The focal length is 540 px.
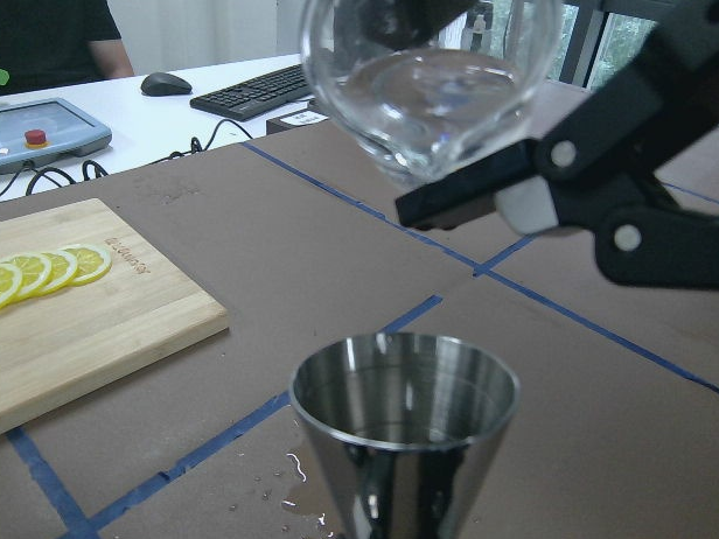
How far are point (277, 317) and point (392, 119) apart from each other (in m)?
0.314

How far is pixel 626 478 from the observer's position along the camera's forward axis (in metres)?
0.346

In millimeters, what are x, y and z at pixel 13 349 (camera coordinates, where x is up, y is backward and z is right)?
(-55, -368, -237)

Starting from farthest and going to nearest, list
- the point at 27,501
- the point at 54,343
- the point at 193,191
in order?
1. the point at 193,191
2. the point at 54,343
3. the point at 27,501

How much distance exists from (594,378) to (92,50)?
4.629ft

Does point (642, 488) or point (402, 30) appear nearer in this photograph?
point (402, 30)

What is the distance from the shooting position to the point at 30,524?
287 millimetres

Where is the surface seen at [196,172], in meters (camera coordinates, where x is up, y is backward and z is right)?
(0.119, -0.662, -0.199)

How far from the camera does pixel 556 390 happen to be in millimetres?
407

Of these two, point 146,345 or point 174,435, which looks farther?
point 146,345

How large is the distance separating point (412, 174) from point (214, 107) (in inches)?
41.99

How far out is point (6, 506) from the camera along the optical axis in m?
0.293

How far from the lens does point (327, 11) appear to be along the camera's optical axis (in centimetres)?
15.1

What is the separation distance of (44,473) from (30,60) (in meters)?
1.274

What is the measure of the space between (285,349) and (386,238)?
201 mm

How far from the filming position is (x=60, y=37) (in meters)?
1.291

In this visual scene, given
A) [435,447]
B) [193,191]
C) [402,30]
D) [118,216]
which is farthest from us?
[193,191]

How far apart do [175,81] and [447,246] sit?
918 mm

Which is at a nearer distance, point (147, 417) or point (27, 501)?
point (27, 501)

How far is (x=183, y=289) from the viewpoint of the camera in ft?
1.443

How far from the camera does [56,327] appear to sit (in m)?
0.390

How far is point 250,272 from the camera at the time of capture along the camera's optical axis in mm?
498

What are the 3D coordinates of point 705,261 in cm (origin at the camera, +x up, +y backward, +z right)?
(0.2, -11.2, 7.2)
